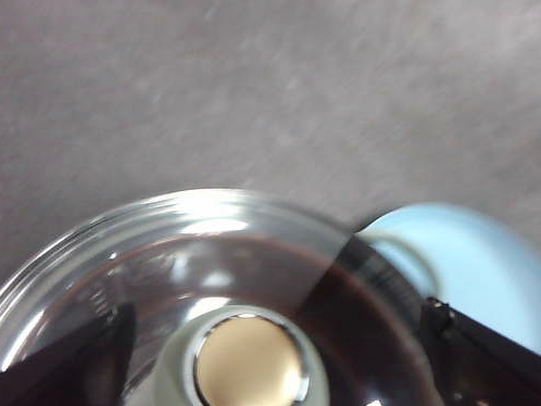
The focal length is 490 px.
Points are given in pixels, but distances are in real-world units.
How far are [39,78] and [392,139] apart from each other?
381 millimetres

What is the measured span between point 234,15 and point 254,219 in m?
0.425

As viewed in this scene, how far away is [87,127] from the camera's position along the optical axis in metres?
0.491

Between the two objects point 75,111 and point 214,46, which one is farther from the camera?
point 214,46

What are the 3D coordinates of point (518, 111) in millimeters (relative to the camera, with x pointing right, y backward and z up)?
(312, -621, 115)

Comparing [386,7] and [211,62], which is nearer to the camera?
[211,62]

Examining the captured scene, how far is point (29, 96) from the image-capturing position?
1.654 ft

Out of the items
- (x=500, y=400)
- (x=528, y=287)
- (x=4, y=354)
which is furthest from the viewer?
(x=528, y=287)

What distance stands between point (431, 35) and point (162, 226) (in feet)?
1.825

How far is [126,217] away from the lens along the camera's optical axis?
0.924 feet

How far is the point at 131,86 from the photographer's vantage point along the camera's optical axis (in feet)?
1.756

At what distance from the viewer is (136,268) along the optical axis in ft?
0.936

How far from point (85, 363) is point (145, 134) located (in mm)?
418

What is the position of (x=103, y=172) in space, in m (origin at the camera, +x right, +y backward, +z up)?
(-0.155, -0.463, 0.029)

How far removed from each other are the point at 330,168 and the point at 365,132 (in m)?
0.074

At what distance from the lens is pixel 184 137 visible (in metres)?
0.505

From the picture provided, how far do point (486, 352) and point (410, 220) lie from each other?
39.1 cm

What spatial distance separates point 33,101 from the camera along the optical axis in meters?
0.500

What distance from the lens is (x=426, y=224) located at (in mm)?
482

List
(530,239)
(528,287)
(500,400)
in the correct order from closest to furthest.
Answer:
(500,400) → (528,287) → (530,239)

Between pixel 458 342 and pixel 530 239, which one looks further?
pixel 530 239

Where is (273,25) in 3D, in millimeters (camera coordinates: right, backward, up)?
(4, -645, 229)

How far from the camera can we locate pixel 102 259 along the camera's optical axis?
0.273 meters
